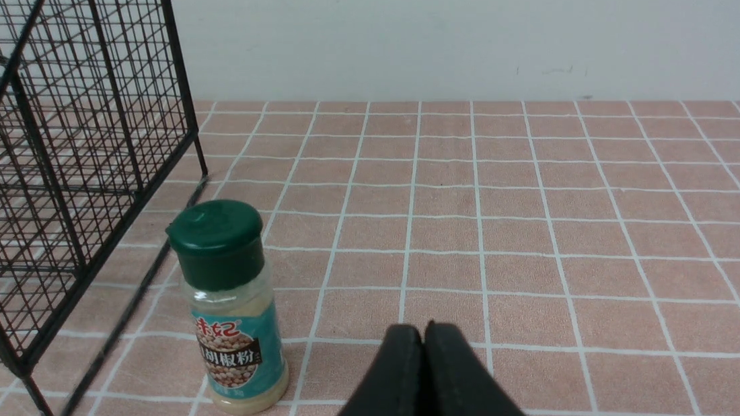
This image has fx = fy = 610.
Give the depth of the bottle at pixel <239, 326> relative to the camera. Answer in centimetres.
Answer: approximately 27cm
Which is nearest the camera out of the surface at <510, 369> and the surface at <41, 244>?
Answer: the surface at <510, 369>
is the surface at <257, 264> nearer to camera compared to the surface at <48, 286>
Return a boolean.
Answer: true
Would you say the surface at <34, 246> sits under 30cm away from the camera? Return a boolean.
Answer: false
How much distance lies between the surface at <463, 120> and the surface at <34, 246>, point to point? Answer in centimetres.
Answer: approximately 36cm
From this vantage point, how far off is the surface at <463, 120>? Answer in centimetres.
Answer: approximately 56cm
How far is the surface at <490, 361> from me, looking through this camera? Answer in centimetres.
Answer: approximately 32cm
